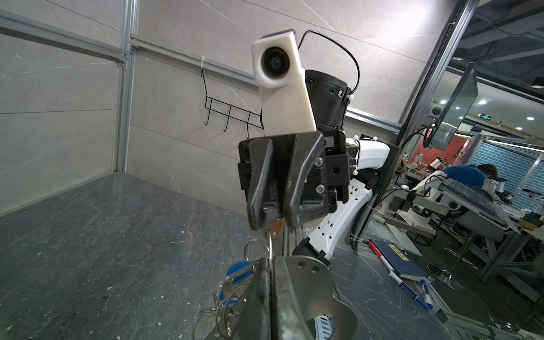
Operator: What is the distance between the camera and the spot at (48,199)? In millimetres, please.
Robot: 540 millimetres
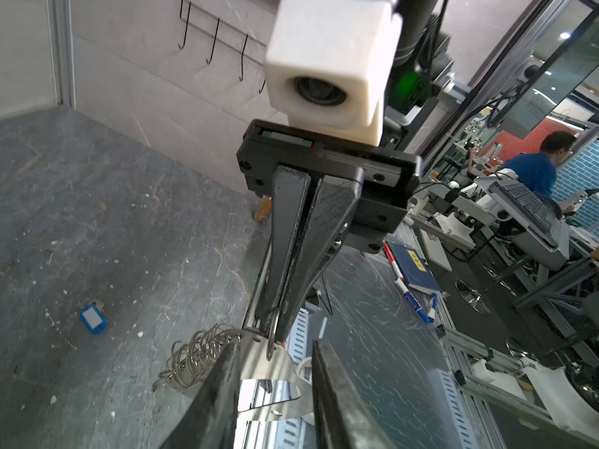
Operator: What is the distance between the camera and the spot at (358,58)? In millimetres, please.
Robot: 62 millimetres
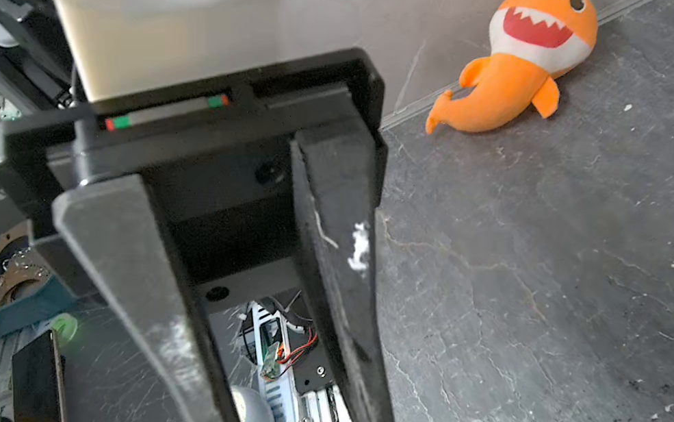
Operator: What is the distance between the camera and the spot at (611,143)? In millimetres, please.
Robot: 540 millimetres
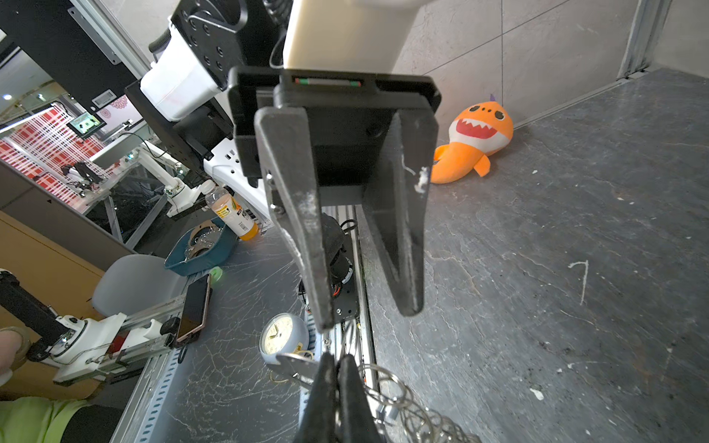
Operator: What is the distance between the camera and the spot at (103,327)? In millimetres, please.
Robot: 676 millimetres
